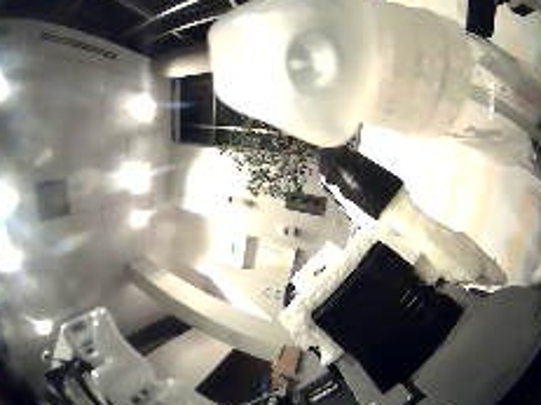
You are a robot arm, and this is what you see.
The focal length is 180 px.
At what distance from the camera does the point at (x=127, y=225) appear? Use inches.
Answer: 124.4 in
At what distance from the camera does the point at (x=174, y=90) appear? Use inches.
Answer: 127.4 in
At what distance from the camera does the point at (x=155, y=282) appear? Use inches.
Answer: 129.0 in
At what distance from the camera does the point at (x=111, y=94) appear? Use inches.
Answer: 80.4 in
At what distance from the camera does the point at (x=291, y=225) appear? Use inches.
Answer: 133.1 in
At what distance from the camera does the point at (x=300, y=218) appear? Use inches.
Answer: 129.9 in
